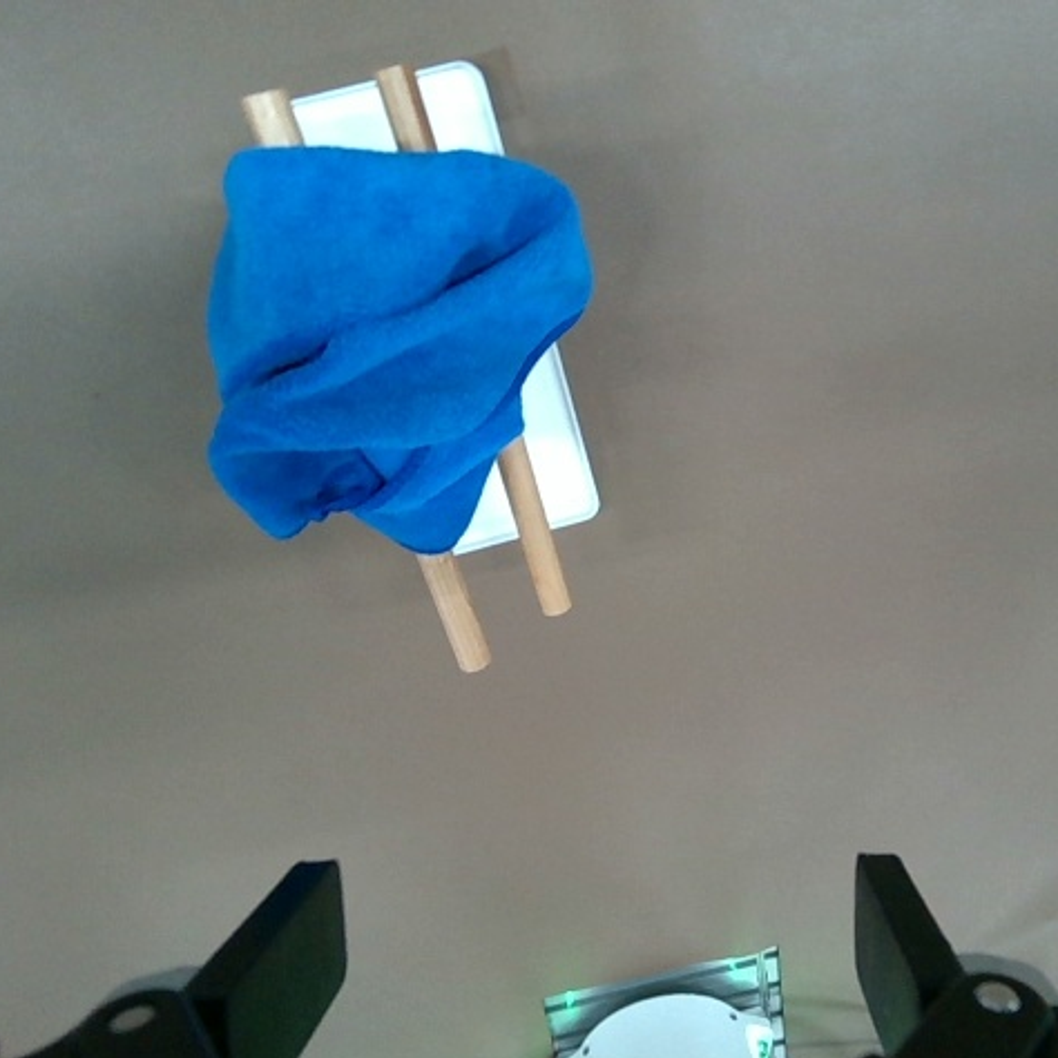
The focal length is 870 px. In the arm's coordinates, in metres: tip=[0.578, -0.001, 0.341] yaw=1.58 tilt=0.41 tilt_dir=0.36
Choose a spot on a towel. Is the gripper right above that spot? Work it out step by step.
Towel: pixel (391, 289)
Spot straight below the gripper: (541, 382)
Gap right in the image: about -0.048 m
Gap up in the image: about 0.079 m
Image right, in the arm's axes = (cos(yaw), sin(yaw)) = (cos(1.58), sin(1.58)) = (-0.009, 1.000)
Image up, in the arm's axes = (-sin(yaw), cos(yaw)) = (-1.000, -0.009)
Move = gap right * image right + gap up * image up = -0.048 * (-0.009, 1.000) + 0.079 * (-1.000, -0.009) = (-0.079, -0.049) m
New position = tip + move = (0.578, -0.001) + (-0.079, -0.049) = (0.499, -0.050) m
Length of the move = sqrt((-0.079)^2 + (-0.049)^2) = 0.093 m
Lined up (within 0.02 m)? 0.093 >= 0.02, so no
